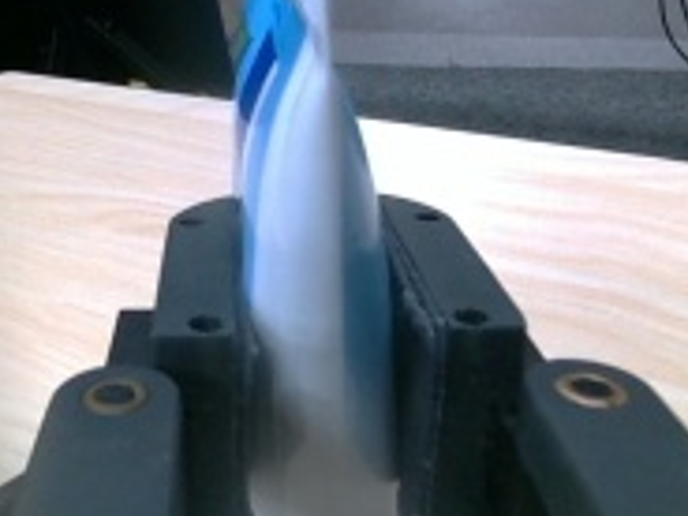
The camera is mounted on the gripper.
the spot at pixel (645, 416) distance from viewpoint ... 7.3 centimetres
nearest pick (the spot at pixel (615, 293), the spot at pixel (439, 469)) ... the spot at pixel (439, 469)
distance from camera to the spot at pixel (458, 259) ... 9.2 centimetres
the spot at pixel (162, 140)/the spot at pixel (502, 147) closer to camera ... the spot at pixel (502, 147)
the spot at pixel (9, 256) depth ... 43.5 centimetres
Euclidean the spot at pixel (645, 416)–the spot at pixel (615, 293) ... 27.4 centimetres
